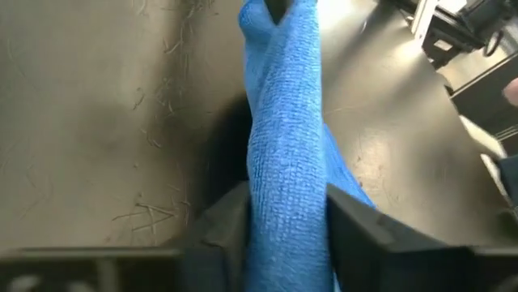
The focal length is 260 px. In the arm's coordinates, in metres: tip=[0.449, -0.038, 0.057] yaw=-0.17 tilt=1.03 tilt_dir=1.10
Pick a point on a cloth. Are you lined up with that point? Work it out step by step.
Cloth: at (282, 162)
Spot straight below the gripper: (285, 194)
Gap right in the image ≈ -0.014 m
Gap up in the image ≈ -0.001 m
Image right, in the arm's axes = (cos(yaw), sin(yaw)) = (cos(-0.17), sin(-0.17)) = (0.986, -0.169)
Image up, in the arm's axes = (-sin(yaw), cos(yaw)) = (0.169, 0.986)
Move = gap right · image right + gap up · image up = -0.014 · (0.986, -0.169) + (-0.001) · (0.169, 0.986) = (-0.014, 0.001) m
New position = tip + move = (0.449, -0.038) + (-0.014, 0.001) = (0.435, -0.037) m
Length of the move = √((-0.014)² + 0.001²) = 0.014 m
Lined up (within 0.02 m)? 0.014 < 0.02, so yes
